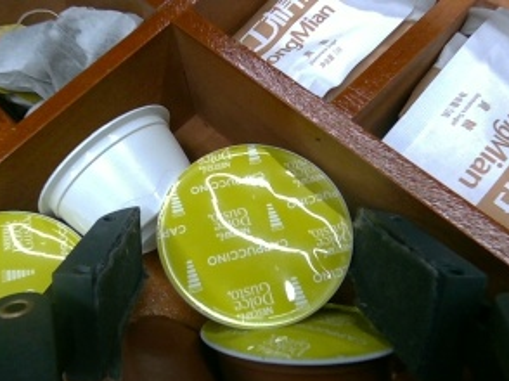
Operator: Determine the physical width of the lid @ (257, 226).
Robot: About 4.4 cm
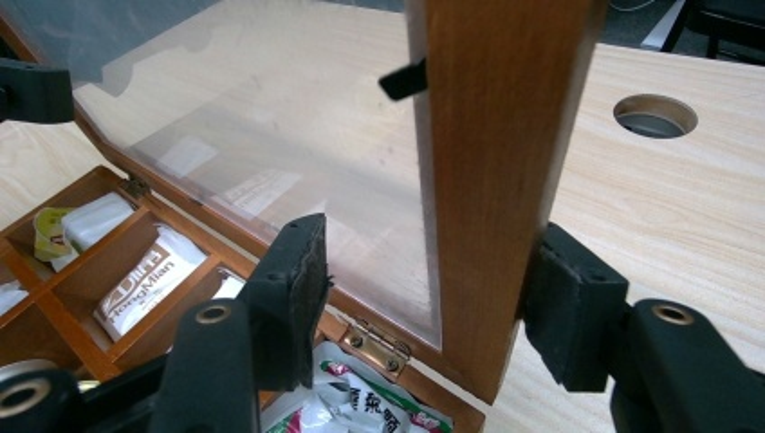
Operator: Determine the physical width of the hinge @ (372, 347).
Robot: About 1.1 cm
